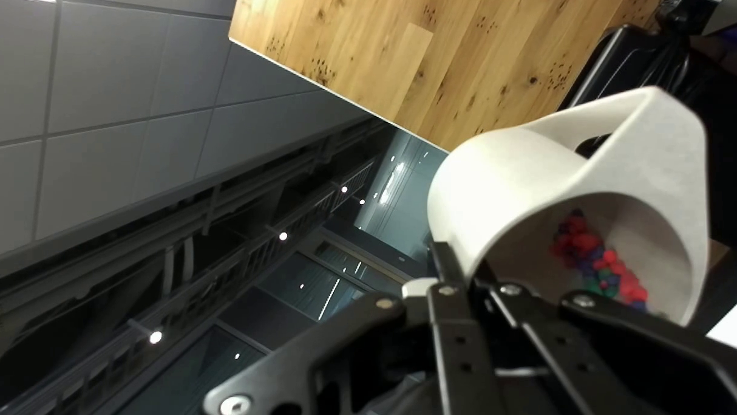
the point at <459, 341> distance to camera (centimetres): 10
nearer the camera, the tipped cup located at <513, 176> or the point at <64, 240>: tipped cup located at <513, 176>
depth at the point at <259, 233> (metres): 4.90
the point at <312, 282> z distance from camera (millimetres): 5901
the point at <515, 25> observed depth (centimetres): 167
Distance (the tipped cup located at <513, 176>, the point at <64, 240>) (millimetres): 2735
